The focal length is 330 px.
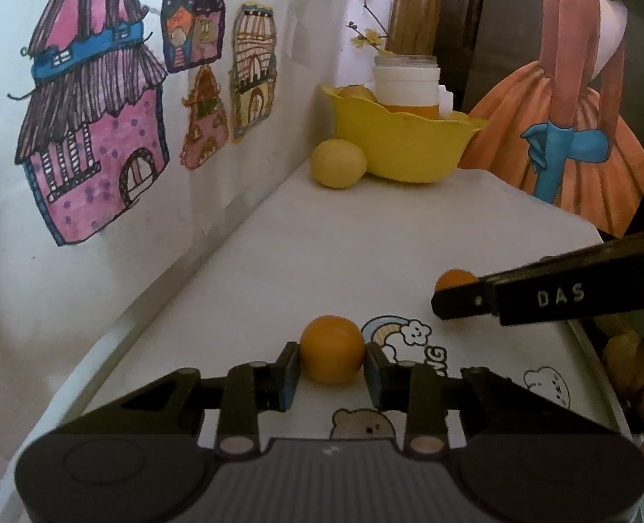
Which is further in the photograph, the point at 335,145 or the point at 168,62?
the point at 335,145

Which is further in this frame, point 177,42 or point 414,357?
point 414,357

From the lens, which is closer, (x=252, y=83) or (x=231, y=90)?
(x=231, y=90)

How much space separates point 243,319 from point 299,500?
0.15 m

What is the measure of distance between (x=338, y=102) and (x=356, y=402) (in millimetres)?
321

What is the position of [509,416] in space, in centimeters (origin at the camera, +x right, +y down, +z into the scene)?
(4.5, 3.7, 6.2)

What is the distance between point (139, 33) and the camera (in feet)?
0.32

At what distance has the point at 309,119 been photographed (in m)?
0.37

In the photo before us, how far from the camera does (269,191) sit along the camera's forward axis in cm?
31.5

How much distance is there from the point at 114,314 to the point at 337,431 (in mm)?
119

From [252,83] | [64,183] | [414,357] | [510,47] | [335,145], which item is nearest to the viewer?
[64,183]

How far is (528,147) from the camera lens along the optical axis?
2.017ft

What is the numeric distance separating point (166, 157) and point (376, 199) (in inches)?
9.63

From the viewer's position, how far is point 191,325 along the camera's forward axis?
6.93 inches

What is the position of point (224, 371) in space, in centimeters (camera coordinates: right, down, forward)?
(-5.1, 5.7, 15.6)

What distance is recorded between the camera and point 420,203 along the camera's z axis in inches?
13.86

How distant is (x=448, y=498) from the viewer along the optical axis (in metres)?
0.04

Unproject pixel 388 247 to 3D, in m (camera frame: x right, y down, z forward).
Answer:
(0.056, -0.012, 0.272)

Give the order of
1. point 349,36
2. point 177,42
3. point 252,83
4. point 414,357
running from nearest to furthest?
point 177,42
point 414,357
point 252,83
point 349,36

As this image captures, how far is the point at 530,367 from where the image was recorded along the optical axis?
0.18 metres

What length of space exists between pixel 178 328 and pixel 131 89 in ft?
0.43

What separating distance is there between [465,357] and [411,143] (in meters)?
0.24

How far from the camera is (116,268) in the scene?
127mm
